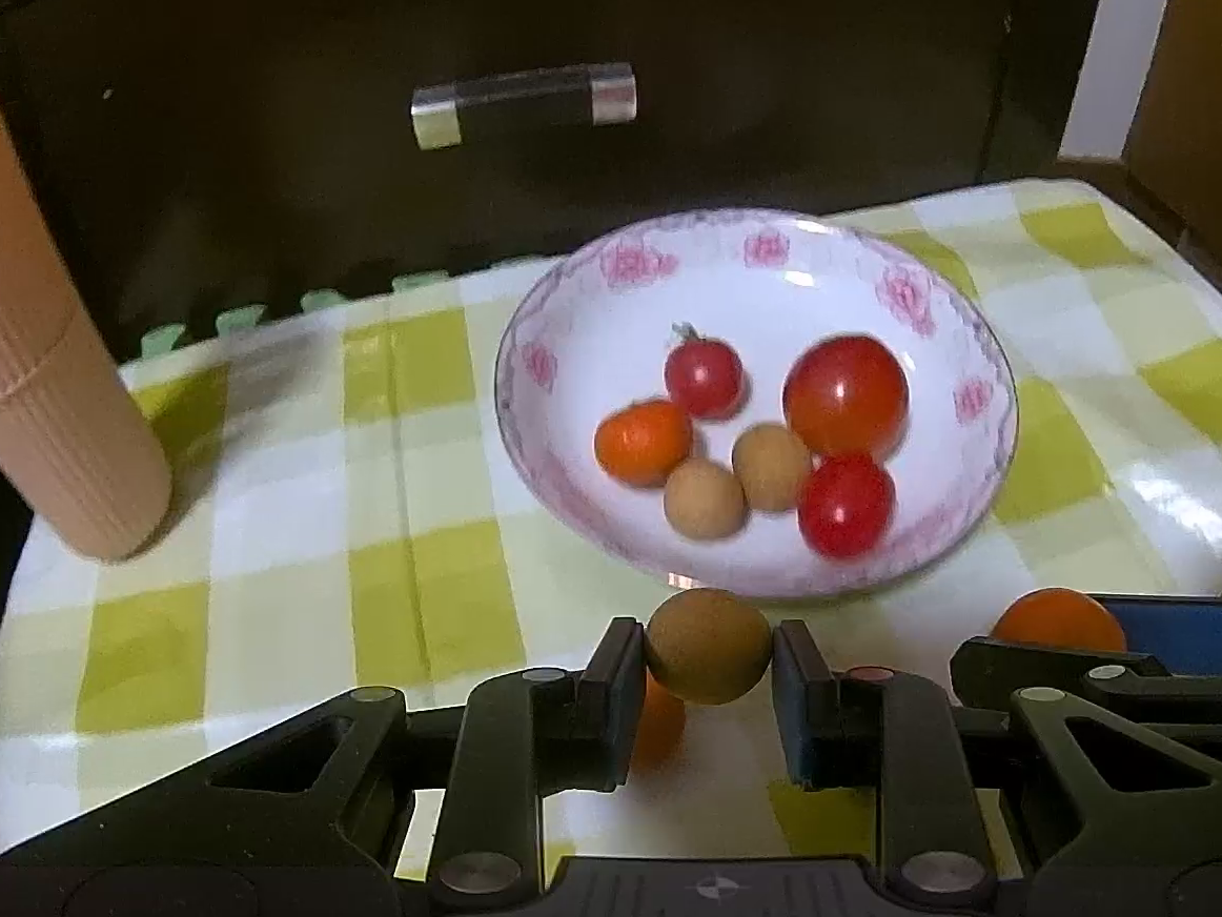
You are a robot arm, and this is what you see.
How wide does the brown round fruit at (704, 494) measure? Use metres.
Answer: 0.025 m
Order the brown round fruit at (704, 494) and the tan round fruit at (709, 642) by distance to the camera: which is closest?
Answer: The tan round fruit
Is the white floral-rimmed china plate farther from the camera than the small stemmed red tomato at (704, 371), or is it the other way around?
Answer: The white floral-rimmed china plate
